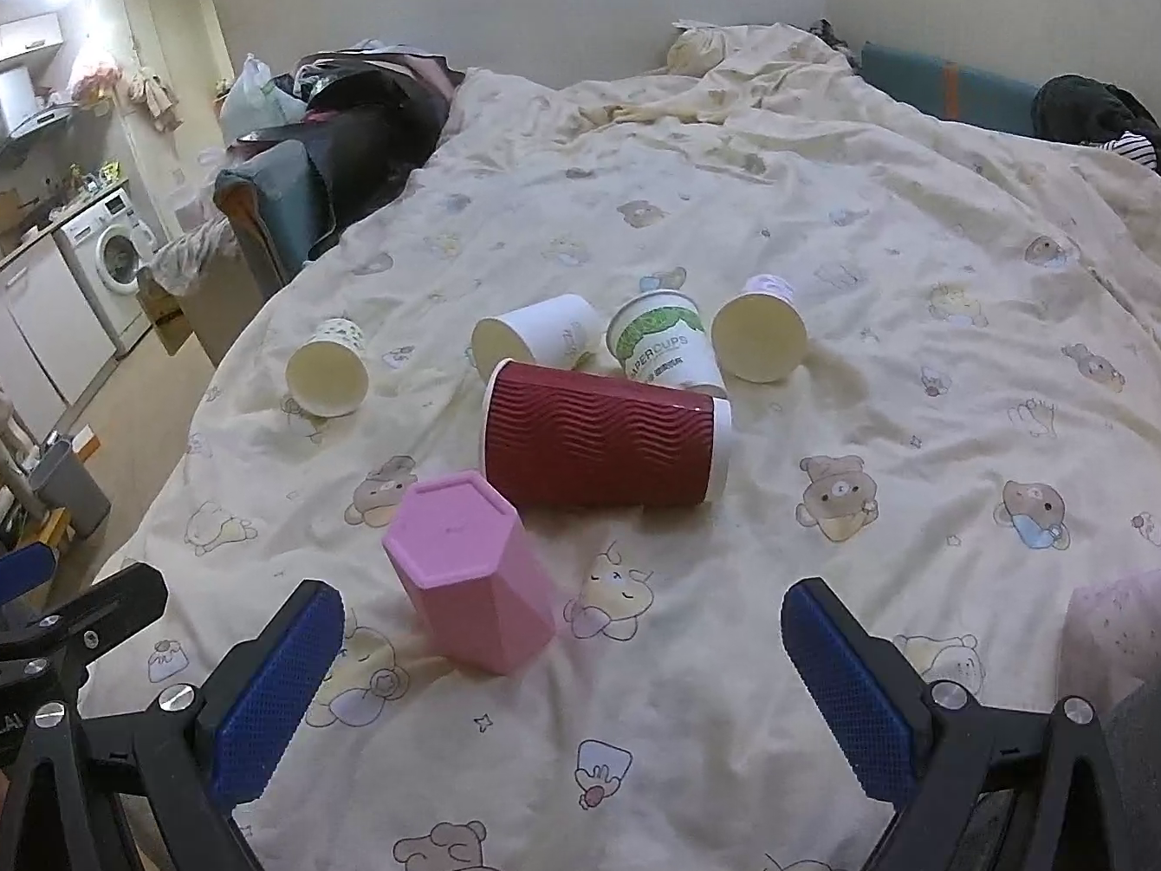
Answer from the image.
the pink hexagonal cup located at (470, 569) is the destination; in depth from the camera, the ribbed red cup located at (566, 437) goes closer
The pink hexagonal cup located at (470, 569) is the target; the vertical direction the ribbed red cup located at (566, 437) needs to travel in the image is down.
